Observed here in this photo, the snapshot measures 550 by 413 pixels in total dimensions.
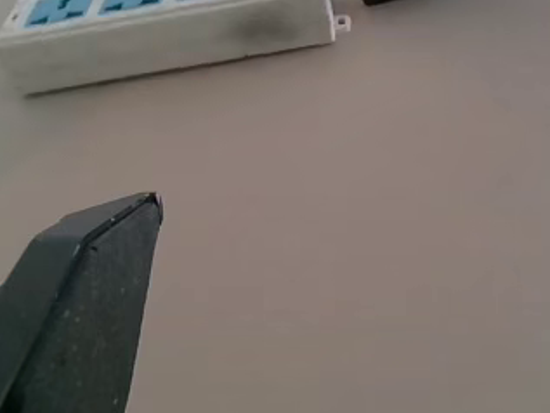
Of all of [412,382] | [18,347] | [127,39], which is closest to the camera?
[18,347]

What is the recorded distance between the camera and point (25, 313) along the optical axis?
69 millimetres

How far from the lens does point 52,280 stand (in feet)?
0.240

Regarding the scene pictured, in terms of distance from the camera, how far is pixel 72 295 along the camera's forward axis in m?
0.073

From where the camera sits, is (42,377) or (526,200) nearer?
(42,377)

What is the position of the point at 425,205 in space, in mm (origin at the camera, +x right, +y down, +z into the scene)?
(59, 0, 264)

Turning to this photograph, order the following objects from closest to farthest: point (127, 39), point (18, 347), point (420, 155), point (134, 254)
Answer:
point (18, 347) < point (134, 254) < point (420, 155) < point (127, 39)

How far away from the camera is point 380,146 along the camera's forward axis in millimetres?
294

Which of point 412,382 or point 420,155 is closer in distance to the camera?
point 412,382

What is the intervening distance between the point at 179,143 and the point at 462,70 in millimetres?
140

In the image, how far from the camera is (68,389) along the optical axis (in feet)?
0.236

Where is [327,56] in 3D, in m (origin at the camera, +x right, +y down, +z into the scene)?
(0.027, -0.079, 0.353)

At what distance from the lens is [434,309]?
0.231 metres

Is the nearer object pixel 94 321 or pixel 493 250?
pixel 94 321

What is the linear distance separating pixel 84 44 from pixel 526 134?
223mm

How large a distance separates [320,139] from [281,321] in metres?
0.098

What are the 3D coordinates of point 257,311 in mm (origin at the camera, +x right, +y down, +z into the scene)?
(-6, 37, 246)

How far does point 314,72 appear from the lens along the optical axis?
0.345 m

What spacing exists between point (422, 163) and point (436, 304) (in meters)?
0.071

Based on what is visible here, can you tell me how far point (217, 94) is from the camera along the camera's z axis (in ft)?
1.148

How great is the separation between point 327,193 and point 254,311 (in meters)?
0.062

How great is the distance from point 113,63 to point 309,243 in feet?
0.544

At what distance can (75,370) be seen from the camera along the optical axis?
7.4cm
